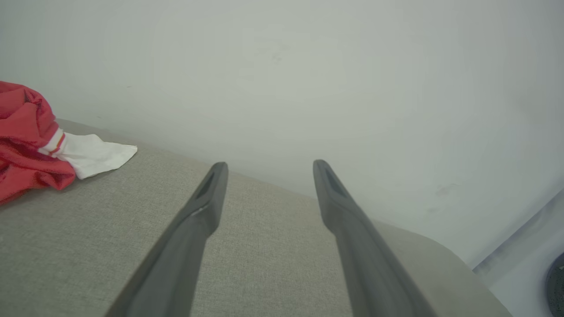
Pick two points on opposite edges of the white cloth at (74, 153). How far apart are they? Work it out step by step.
True span ≈ 9.6 cm
Edge pixels: (46, 145), (120, 166)
Span in pixels = √((120 − 46)² + (166 − 145)²) = 77 px
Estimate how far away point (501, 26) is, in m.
0.55
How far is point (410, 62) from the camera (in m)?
0.56
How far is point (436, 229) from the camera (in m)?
0.84
